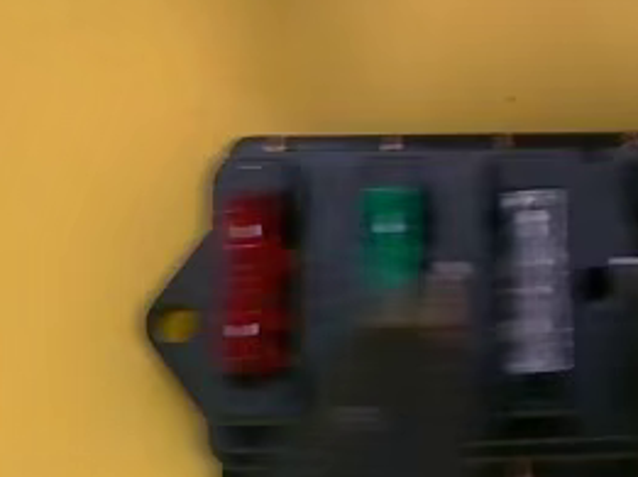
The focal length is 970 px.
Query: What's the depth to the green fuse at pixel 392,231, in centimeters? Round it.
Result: roughly 11 cm
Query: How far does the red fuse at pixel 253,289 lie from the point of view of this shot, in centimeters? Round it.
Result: roughly 11 cm
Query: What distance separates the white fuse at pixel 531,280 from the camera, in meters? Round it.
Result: roughly 0.11 m
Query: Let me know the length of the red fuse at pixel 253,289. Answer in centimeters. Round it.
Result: roughly 2 cm
